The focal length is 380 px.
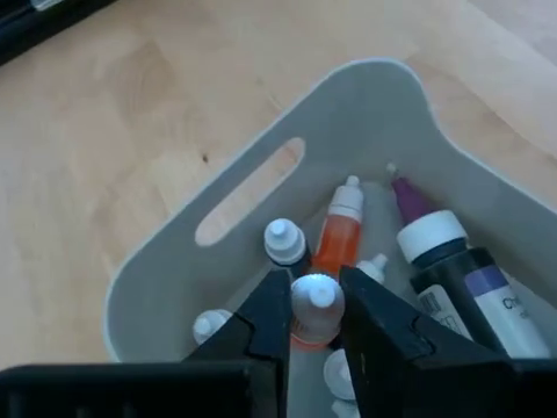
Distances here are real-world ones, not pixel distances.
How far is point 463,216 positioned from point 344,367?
0.085 meters

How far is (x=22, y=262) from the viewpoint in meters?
0.228

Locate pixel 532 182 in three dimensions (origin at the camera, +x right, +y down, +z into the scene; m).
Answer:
(0.127, -0.013, 0.187)

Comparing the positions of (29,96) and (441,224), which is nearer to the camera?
(441,224)

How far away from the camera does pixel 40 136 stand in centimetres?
27.2

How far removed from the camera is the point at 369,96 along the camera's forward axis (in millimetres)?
150

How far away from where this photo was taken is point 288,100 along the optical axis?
0.787 feet

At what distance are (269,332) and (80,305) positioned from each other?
181 mm

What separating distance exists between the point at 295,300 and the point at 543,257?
11.5 centimetres

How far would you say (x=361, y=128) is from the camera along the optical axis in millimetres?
166

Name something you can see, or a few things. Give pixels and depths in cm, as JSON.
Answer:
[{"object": "small white-capped bottle", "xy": [313, 314], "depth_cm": 8.7}, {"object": "tray", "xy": [366, 106], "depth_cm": 15.5}]

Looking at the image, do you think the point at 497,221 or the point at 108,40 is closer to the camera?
the point at 497,221

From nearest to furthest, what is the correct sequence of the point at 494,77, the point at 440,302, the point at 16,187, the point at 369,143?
the point at 440,302 → the point at 369,143 → the point at 494,77 → the point at 16,187

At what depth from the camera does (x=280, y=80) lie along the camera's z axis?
0.815 feet

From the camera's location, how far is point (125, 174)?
0.241m

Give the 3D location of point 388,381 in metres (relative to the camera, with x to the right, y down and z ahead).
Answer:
(0.020, 0.031, 0.067)

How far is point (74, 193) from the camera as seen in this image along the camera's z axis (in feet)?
0.797

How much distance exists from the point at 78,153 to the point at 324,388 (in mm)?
218
